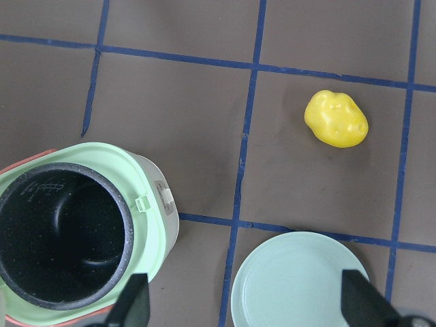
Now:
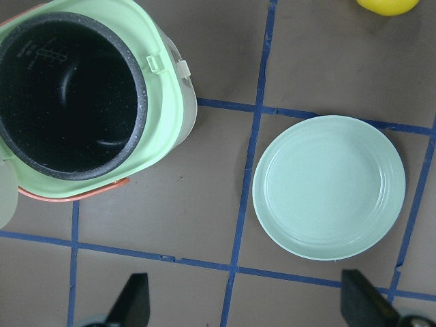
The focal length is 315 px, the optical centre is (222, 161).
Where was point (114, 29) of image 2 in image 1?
[108, 175]
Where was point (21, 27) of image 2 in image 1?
[28, 174]
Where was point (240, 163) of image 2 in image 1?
[219, 274]
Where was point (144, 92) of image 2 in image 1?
[131, 230]
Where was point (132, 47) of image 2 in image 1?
[123, 189]
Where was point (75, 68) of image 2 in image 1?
[69, 193]
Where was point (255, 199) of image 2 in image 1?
[234, 312]
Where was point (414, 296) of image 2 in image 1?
out of view
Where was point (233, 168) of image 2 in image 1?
[212, 279]
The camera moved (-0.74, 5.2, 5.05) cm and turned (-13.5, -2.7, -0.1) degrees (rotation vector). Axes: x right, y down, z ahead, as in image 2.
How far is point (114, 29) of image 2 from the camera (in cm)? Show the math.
Match in image 1: (108, 175)
Lens distortion: small
Without the rotation = (108, 175) rotated by (13.5, 2.7, 0.1) degrees = (123, 100)
Shift in y = 100 - 29 = 71 px
Pixels from centre = 100 - 161 = -61 px
Depth = (focal length * move down - pixels from centre * move ahead) / shift = (315 * 5.2 - (-61) * 5.05) / 71 = (1638 - (-308.05)) / 71 = 1946.05 / 71 = 27.4 cm
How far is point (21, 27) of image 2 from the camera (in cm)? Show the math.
Match in image 1: (28, 174)
Lens distortion: small
Without the rotation = (28, 174) rotated by (13.5, 2.7, 0.1) degrees = (45, 99)
Shift in y = 99 - 27 = 72 px
Pixels from centre = 99 - 161 = -62 px
Depth = (focal length * move down - pixels from centre * move ahead) / shift = (315 * 5.2 - (-62) * 5.05) / 72 = (1638 - (-313.1)) / 72 = 1951.1 / 72 = 27.1 cm
